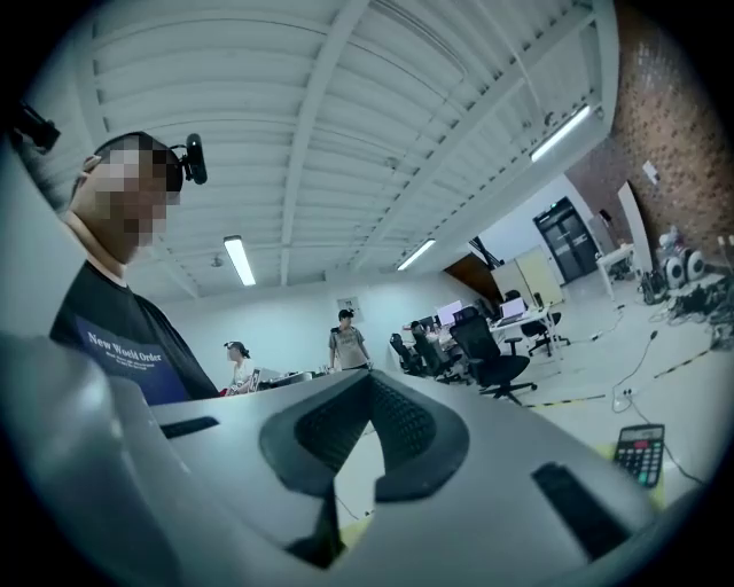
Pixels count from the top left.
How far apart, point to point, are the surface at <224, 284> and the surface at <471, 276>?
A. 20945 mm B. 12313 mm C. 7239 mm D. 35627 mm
C
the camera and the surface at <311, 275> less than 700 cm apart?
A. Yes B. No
A
